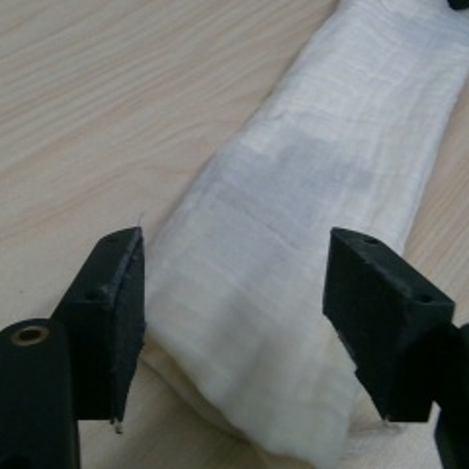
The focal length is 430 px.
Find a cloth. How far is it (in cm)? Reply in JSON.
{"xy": [325, 167], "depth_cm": 18.1}
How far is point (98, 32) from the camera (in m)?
0.22
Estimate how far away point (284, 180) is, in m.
0.18
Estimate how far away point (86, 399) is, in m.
0.07
